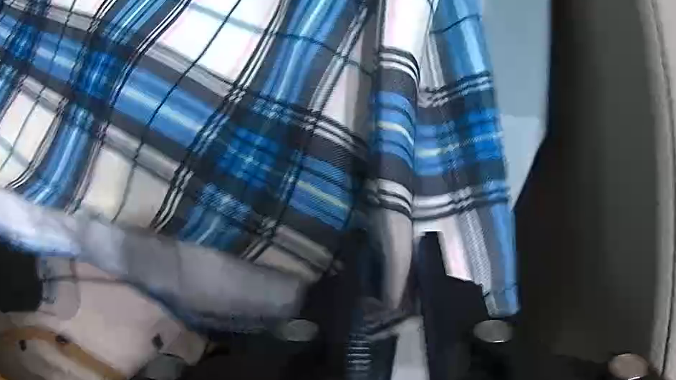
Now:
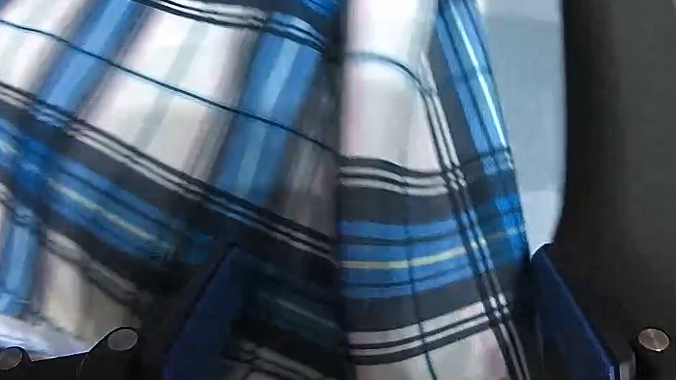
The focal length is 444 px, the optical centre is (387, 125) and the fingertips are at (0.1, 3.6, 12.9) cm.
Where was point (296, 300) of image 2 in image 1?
[317, 181]
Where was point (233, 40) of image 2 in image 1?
out of view
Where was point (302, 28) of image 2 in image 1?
out of view
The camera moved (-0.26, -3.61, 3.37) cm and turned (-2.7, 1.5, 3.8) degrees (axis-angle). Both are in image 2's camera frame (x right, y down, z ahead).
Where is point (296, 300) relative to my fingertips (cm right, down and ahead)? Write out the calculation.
Match in image 1: (317, 181)
Lens distortion: too large to triangulate
Depth ~ 11.8 cm
Right of the camera ~ -2.6 cm
Down from the camera ~ 5.0 cm
Offset = (right, down, depth) - fingertips = (-2.6, 5.0, 11.8) - (0.1, 3.6, 12.9) = (-2.7, 1.4, -1.1) cm
Between the fingers? maybe
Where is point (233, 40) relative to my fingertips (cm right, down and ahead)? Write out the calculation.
Match in image 1: out of view, so can't triangulate
Depth ~ 14.1 cm
Right of the camera ~ -5.2 cm
Down from the camera ~ -2.9 cm
Offset = (right, down, depth) - fingertips = (-5.2, -2.9, 14.1) - (0.1, 3.6, 12.9) = (-5.3, -6.5, 1.2) cm
Between the fingers? no
